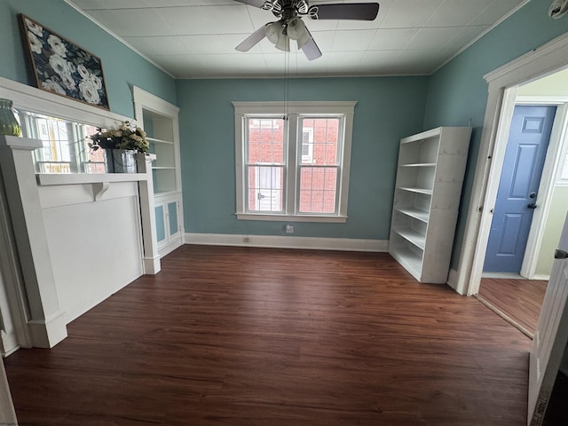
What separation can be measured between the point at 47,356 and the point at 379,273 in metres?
3.22

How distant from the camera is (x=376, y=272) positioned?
2984 millimetres

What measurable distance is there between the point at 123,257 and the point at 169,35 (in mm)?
2493

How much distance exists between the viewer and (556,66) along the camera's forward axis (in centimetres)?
162

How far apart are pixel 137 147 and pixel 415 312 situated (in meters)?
3.27

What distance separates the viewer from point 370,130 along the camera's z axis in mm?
3488

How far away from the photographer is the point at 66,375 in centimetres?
141

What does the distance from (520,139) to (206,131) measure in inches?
165

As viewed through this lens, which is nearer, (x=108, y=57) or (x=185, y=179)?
(x=108, y=57)

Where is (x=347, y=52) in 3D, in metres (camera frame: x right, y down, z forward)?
(0.77, -1.95, 2.73)

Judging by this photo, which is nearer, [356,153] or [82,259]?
[82,259]

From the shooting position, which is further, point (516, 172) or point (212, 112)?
point (212, 112)

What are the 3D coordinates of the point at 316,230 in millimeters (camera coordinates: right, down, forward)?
(551, 294, 3824)

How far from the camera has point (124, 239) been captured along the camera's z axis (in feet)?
8.27

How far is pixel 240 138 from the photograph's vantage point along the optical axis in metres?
3.64

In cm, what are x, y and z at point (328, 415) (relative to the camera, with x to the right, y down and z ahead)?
(24, 110, 122)

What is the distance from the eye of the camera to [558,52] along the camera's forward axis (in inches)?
62.7

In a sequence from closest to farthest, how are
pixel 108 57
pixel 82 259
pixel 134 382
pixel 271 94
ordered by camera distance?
pixel 134 382 → pixel 82 259 → pixel 108 57 → pixel 271 94

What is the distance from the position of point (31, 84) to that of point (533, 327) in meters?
4.53

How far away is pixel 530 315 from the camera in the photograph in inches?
83.5

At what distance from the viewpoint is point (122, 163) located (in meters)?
2.32

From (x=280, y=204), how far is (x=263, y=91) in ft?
5.91

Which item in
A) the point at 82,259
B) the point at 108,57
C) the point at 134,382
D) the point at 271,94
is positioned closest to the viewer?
the point at 134,382
